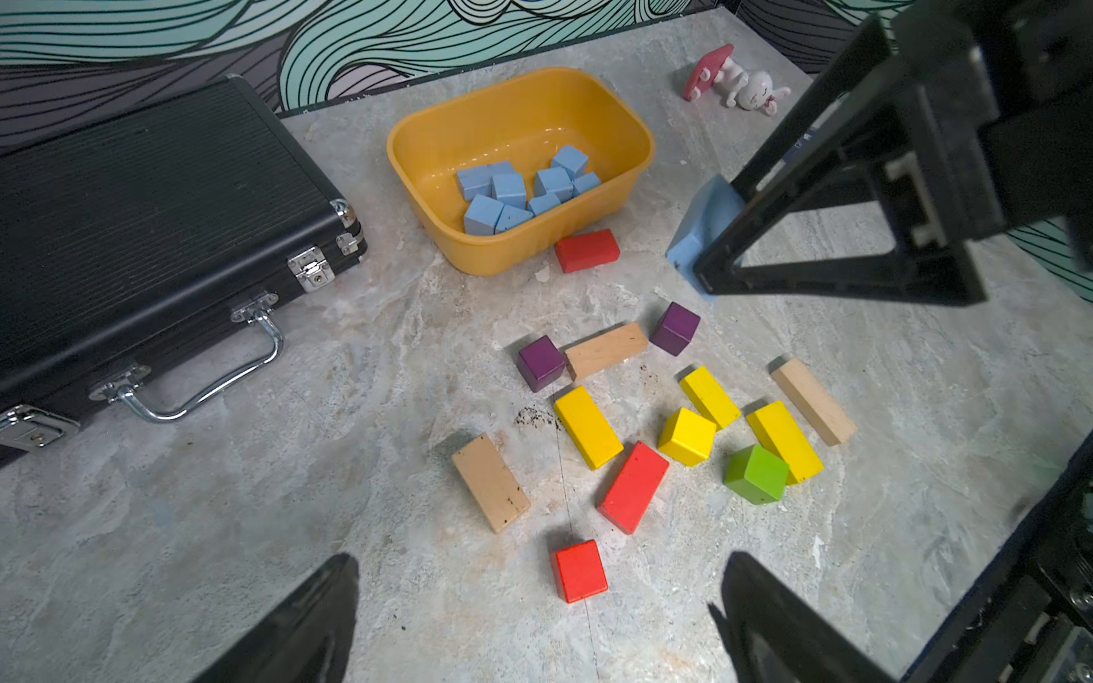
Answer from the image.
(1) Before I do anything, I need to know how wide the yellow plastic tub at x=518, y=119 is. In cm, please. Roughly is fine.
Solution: 17 cm.
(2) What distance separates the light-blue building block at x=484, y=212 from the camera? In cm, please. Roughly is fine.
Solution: 37 cm.
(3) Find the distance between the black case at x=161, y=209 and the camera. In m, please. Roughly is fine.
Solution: 0.29 m.
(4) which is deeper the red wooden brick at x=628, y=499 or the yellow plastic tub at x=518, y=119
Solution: The yellow plastic tub.
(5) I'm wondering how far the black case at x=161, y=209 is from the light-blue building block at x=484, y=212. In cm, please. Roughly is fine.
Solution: 25 cm.
